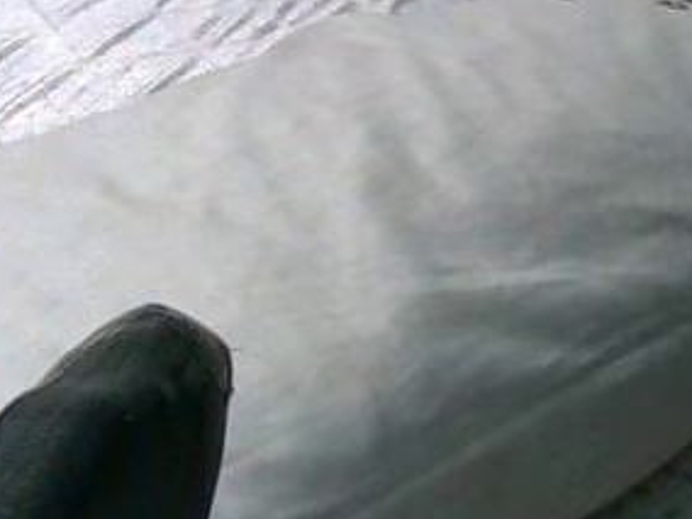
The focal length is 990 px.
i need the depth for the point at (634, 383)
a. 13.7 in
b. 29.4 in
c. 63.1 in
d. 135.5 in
a
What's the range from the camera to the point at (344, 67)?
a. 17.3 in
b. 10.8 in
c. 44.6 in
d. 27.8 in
a
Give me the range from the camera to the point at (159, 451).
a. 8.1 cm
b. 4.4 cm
a
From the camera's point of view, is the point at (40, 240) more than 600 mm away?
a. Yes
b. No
b
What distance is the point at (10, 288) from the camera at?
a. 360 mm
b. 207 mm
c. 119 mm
a
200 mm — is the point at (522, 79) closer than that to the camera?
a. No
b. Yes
a
